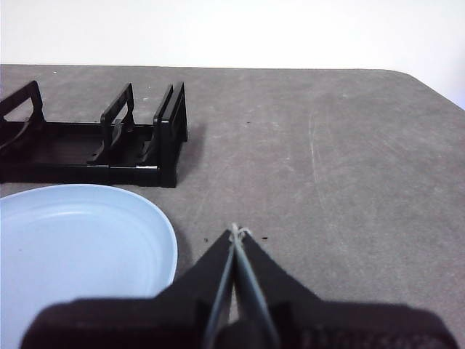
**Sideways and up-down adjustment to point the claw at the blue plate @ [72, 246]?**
14.0 cm to the left, 8.6 cm down

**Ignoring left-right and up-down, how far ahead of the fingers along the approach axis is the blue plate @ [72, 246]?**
12.2 cm

